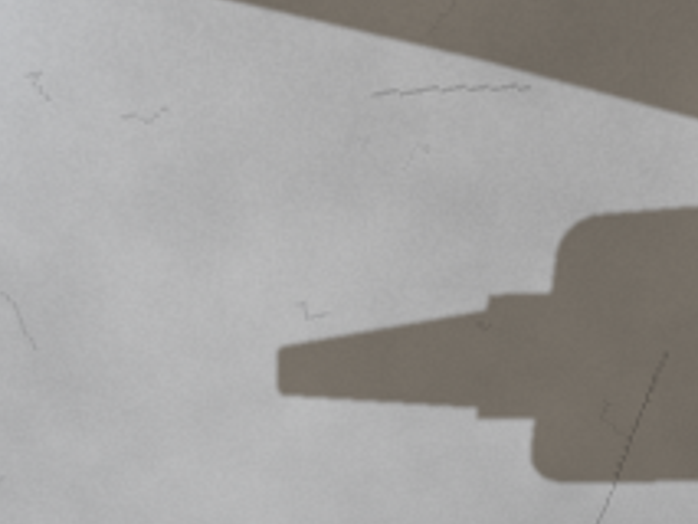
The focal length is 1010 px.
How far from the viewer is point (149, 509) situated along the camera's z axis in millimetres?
197

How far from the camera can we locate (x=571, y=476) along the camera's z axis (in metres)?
0.20

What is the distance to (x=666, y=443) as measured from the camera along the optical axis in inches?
7.78

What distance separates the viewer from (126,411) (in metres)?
0.19
